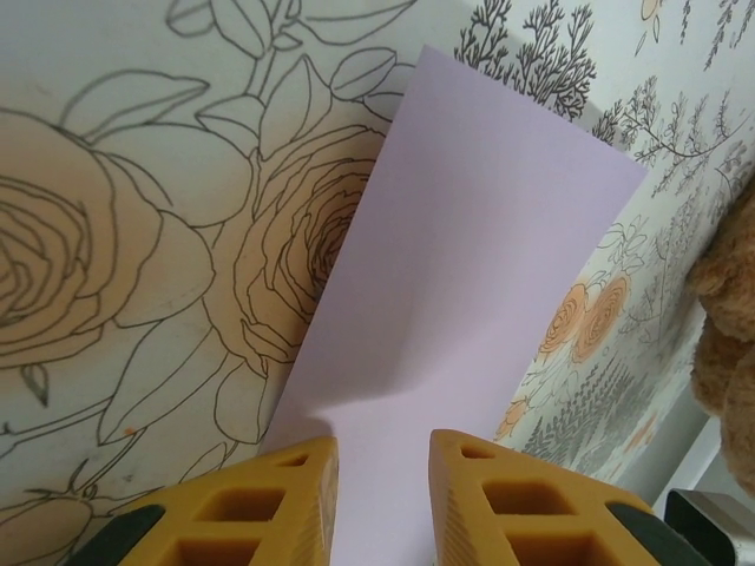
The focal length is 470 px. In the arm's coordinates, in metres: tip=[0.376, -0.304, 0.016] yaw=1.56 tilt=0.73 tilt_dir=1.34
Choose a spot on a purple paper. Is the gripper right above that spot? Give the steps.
Purple paper: at (491, 199)
Spot straight below the gripper: (363, 438)
Error right in the picture ≈ 0.031 m
Error up in the picture ≈ 0.045 m
Picture right, in the arm's axes = (cos(yaw), sin(yaw)) = (cos(1.56), sin(1.56)) = (0.011, 1.000)
Picture up, in the arm's axes = (-sin(yaw), cos(yaw)) = (-1.000, 0.011)
Move = error right × picture right + error up × picture up = 0.031 × (0.011, 1.000) + 0.045 × (-1.000, 0.011) = (-0.045, 0.031) m
Goal = tip + move = (0.376, -0.304) + (-0.045, 0.031) = (0.331, -0.273) m
Length of the move = √((-0.045)² + 0.031²) = 0.055 m
Lined up (within 0.02 m)? 0.055 ≥ 0.02, so no
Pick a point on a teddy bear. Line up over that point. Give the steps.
Teddy bear: at (722, 277)
Spot straight below the gripper: (363, 438)
Error right in the picture ≈ 0.232 m
Error up in the picture ≈ -0.057 m (measured parallel to the ground, though from here the point appears above the landing spot)
Picture right, in the arm's axes = (cos(yaw), sin(yaw)) = (cos(1.56), sin(1.56)) = (0.011, 1.000)
Picture up, in the arm's axes = (-sin(yaw), cos(yaw)) = (-1.000, 0.011)
Move = error right × picture right + error up × picture up = 0.232 × (0.011, 1.000) + (-0.057) × (-1.000, 0.011) = (0.060, 0.231) m
Goal = tip + move = (0.376, -0.304) + (0.060, 0.231) = (0.436, -0.073) m
Length of the move = √(0.060² + 0.231²) = 0.239 m
Lined up before moving (within 0.02 m)? 0.239 ≥ 0.02, so no
